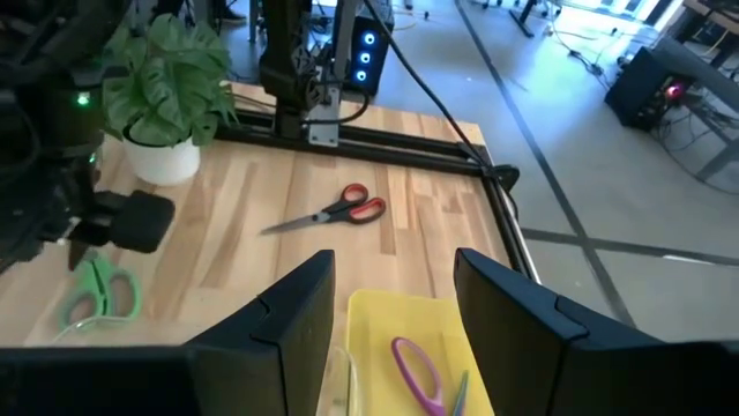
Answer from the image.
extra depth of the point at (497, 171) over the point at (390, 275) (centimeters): 18
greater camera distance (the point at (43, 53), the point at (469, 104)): point at (469, 104)
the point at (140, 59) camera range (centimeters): 38
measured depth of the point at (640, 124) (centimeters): 311
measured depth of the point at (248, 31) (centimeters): 280
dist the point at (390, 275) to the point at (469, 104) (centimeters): 253
